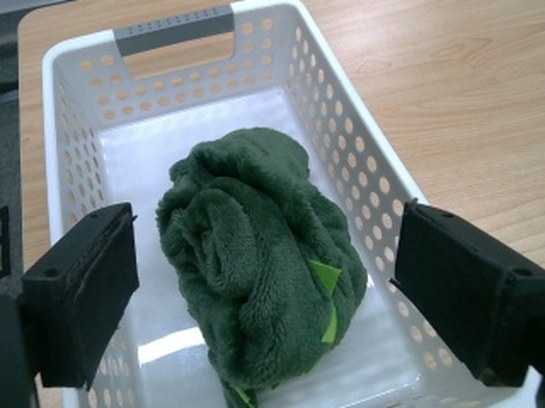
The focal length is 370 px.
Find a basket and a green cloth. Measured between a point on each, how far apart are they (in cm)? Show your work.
Basket: pixel (126, 123), depth ≈ 29.1 cm
Green cloth: pixel (259, 250), depth ≈ 14.2 cm
Difference across the image ≈ 12.3 cm
Depth difference = 29.1 − 14.2 = 14.9 cm
Distance = √(difference across the image² + depth difference²) = √(12.3² + 14.9²) = 19.3 cm
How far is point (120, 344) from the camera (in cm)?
20.3
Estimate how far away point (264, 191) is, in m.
0.172
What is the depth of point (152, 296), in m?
0.231
